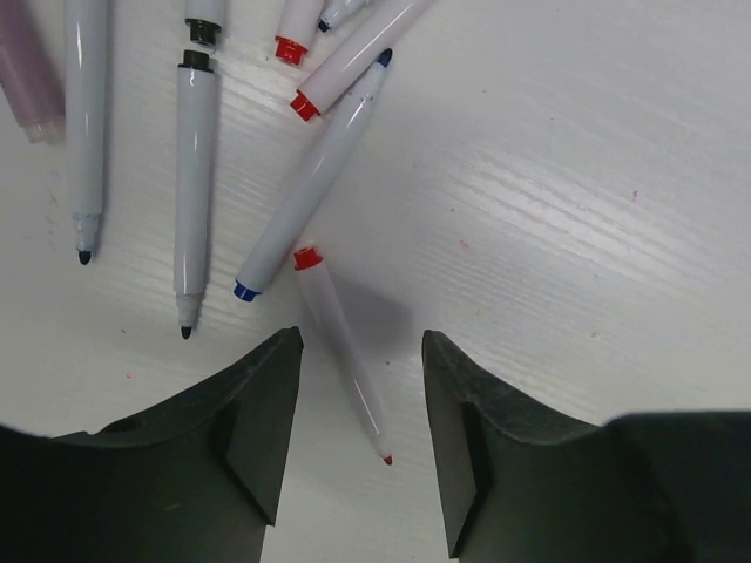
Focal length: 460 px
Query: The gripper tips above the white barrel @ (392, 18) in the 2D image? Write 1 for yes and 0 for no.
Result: 0
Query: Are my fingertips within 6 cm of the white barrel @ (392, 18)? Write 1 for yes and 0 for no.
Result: 0
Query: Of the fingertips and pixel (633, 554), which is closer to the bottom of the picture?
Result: pixel (633, 554)
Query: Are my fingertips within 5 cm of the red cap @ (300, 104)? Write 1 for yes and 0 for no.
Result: 0
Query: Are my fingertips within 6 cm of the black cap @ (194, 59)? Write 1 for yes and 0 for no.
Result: 0
